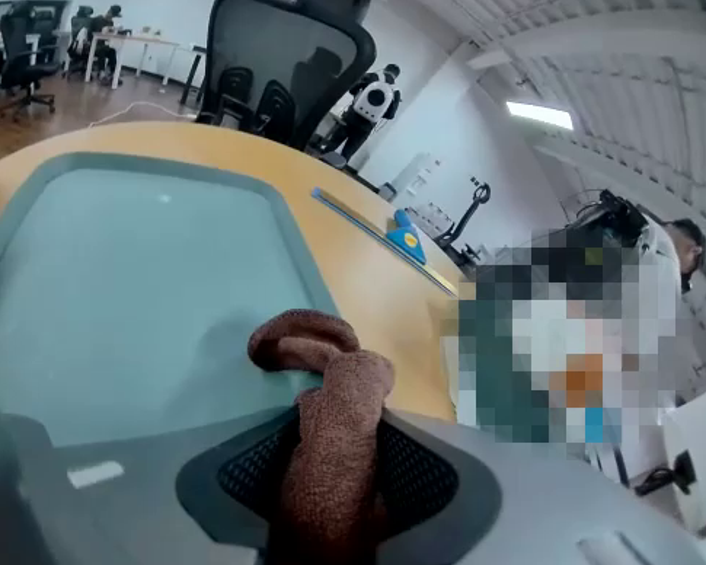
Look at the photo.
[request] Now determine: pixel x=392, y=133 or pixel x=366, y=404, which is farther from the camera?
[reply] pixel x=392, y=133
[request] Now determine: pixel x=494, y=150 or pixel x=261, y=341, which is farther from the camera?
[reply] pixel x=494, y=150
[request] Distance from pixel x=366, y=162 to pixel x=419, y=120 in meters? Digits only.
[reply] 1.15
[request] Work out how far pixel x=408, y=184 is from the camera's viewpoint. [meters] Digits only.
[reply] 3.67
[request] Is pixel x=366, y=162 less than 8.2 meters out from the lens?
[reply] Yep.
[request] Estimate the real-world distance between pixel x=366, y=404 and pixel x=494, y=150. [meters] Digits only.
[reply] 4.79
[request] Estimate how far from the lens pixel x=419, y=120 is. [meters] Digits only.
[reply] 3.16
[request] Estimate how far pixel x=408, y=184 lies from pixel x=261, y=341 in the physical scene. [meters] Digits only.
[reply] 4.09
